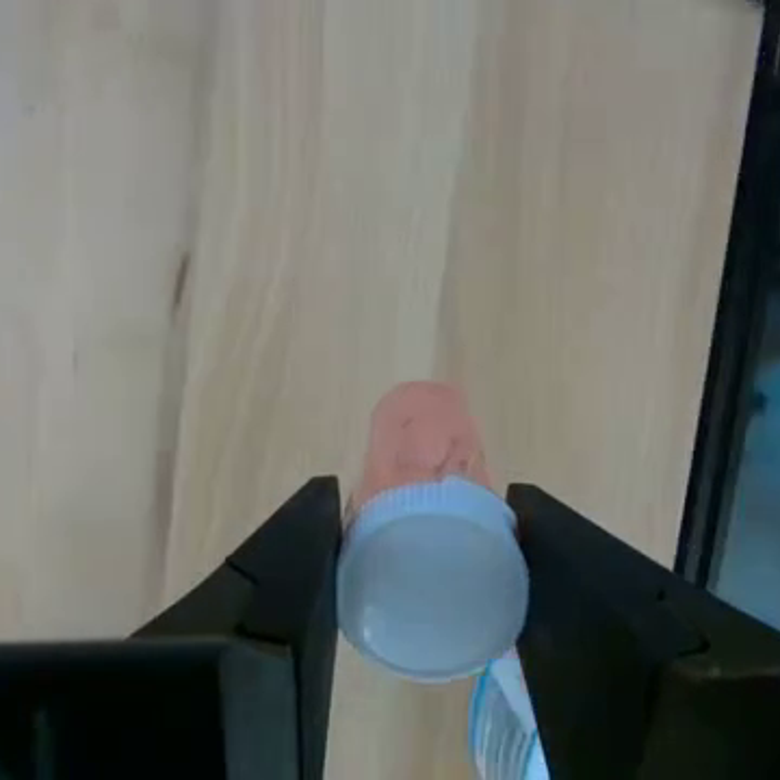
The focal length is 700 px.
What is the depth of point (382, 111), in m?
0.247
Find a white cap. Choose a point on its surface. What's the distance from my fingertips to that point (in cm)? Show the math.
Where the fingertips would meet: at (435, 518), depth ≈ 11.0 cm
White cap: at (434, 566), depth ≈ 9.1 cm
Forward = object depth - fingertip depth = 9.1 - 11.0 = -1.9 cm
Right of the fingertips ≈ -0.2 cm
Down from the fingertips ≈ 0.3 cm
Distance = √(forward² + right² + down²) = √((-1.9)² + (-0.2)² + 0.3²) = 1.9 cm
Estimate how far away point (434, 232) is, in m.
0.255
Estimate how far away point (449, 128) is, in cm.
25.2
